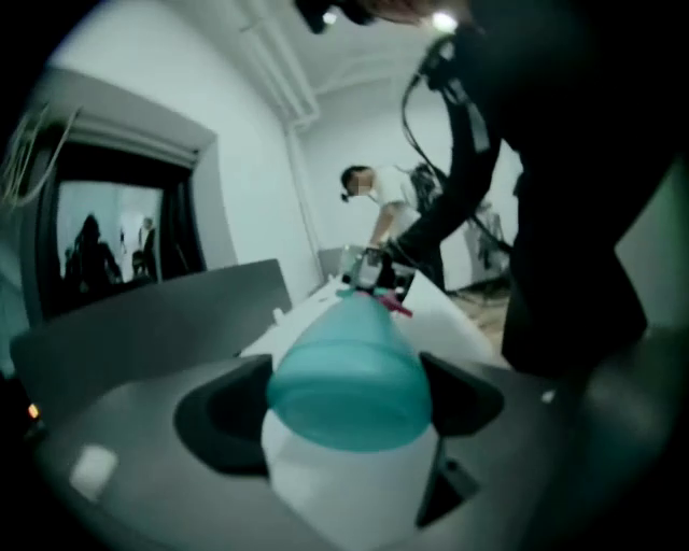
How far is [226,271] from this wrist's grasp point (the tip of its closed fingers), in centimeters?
46.4

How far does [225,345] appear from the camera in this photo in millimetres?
354

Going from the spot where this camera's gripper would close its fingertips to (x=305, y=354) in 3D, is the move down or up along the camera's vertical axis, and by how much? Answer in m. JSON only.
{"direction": "up", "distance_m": 0.018}

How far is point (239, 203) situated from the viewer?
720 mm

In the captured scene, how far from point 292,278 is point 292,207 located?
72.3cm

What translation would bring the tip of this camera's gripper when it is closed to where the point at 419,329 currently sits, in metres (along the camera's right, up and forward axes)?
(0.149, -0.062, 0.209)

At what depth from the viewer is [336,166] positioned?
5.593 feet

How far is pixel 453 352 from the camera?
222 millimetres

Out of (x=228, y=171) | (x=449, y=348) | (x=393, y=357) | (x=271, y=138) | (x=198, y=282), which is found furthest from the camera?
(x=271, y=138)

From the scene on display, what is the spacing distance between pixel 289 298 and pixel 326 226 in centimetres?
138.8

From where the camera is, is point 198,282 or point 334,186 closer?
point 198,282

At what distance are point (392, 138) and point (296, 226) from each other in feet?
5.045

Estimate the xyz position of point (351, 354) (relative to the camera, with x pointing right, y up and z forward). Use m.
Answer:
(0.002, -0.033, 0.064)

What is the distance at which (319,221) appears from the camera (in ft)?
5.903

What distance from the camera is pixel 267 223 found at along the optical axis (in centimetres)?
96.1

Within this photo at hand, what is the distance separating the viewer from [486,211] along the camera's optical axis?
59.76 inches

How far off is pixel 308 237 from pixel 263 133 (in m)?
1.066

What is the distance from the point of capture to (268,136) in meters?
1.116

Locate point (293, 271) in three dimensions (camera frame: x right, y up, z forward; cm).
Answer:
(-38.9, 3.0, 116.5)

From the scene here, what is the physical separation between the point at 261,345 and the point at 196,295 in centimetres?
23.6

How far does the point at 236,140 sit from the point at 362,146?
1426mm

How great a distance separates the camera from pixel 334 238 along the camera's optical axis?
1.898 m

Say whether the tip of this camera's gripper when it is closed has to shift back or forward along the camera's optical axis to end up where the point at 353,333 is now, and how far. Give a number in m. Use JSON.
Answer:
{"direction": "back", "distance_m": 0.035}

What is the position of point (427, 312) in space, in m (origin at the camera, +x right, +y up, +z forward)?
(0.205, -0.092, 0.373)

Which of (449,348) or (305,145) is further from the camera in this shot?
(305,145)

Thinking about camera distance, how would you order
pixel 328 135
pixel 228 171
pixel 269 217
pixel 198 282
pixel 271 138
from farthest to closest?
pixel 328 135 > pixel 271 138 > pixel 269 217 > pixel 228 171 > pixel 198 282

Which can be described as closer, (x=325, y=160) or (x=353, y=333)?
(x=353, y=333)
